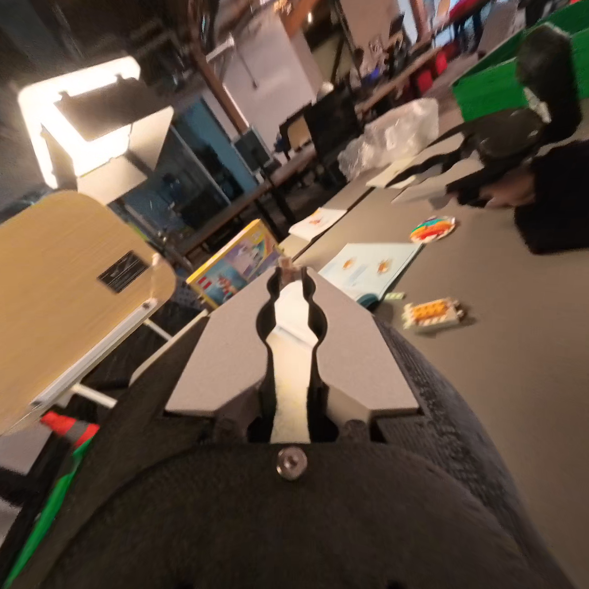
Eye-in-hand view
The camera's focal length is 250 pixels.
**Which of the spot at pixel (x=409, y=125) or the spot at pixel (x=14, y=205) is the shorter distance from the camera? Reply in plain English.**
The nearer one is the spot at pixel (x=409, y=125).

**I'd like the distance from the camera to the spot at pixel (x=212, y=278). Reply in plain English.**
488 millimeters or so.

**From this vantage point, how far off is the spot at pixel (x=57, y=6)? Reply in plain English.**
I'd say 2512 millimeters.

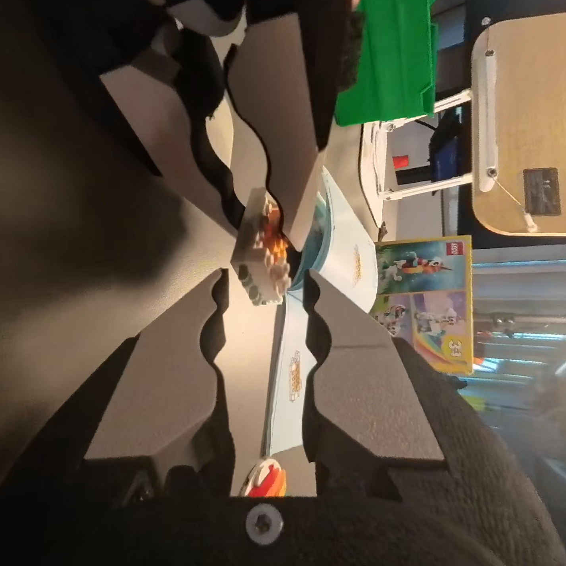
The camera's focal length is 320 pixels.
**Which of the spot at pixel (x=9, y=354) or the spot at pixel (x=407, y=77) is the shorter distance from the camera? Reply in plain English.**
The nearer one is the spot at pixel (x=9, y=354).

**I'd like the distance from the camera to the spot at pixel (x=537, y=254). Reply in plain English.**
4555 millimeters or so.

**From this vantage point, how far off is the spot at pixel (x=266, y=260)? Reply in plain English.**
I'd say 141 millimeters.

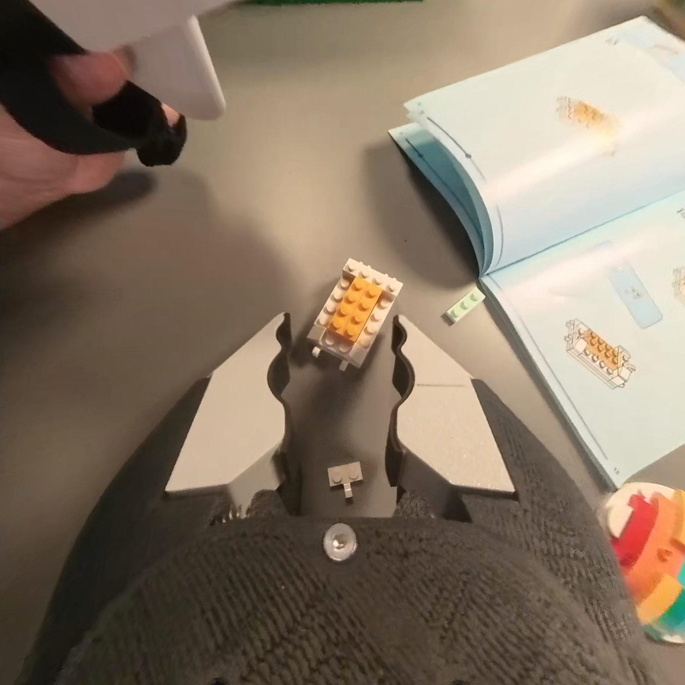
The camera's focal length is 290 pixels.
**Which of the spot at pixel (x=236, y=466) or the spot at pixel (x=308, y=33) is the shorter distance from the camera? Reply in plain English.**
The nearer one is the spot at pixel (x=236, y=466).

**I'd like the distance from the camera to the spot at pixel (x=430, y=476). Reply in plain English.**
65 millimeters or so.

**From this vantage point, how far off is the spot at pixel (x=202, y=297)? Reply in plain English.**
I'd say 162 millimeters.

